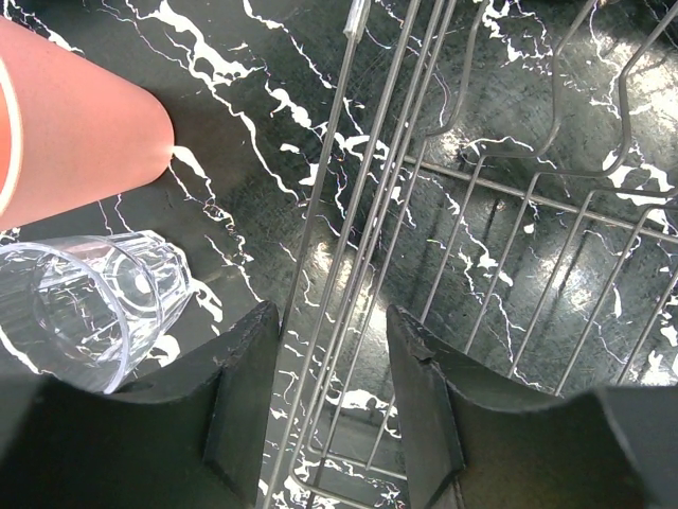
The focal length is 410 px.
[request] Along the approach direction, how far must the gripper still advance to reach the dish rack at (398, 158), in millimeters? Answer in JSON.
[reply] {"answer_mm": 118}
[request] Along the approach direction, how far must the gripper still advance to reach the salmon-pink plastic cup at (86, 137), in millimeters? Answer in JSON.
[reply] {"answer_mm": 59}
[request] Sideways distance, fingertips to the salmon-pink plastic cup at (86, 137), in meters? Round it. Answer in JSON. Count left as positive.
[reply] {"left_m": 0.10}
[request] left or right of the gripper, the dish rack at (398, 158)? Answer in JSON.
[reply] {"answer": "right"}
